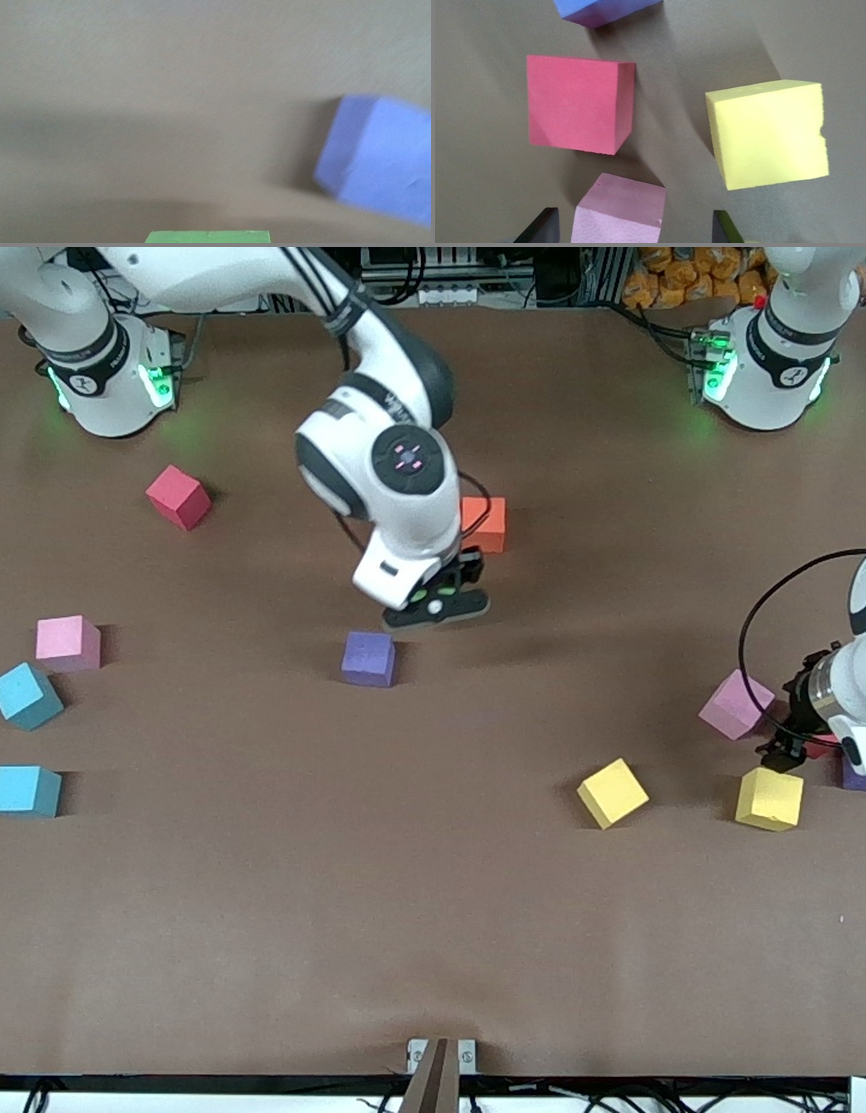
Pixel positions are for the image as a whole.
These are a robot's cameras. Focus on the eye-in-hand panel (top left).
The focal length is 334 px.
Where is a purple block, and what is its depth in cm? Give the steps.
Location: (400, 170)
Opposite edges: (381, 213), (413, 105)
Span in the image = √((413 − 381)² + (213 − 105)²) = 113 px
Real span ≈ 5.9 cm
Distance = focal length × real span / span in the image = 334 × 5.9 / 113 = 17.4 cm
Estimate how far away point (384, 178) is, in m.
0.18
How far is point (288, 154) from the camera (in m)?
0.23
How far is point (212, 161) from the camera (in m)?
0.24
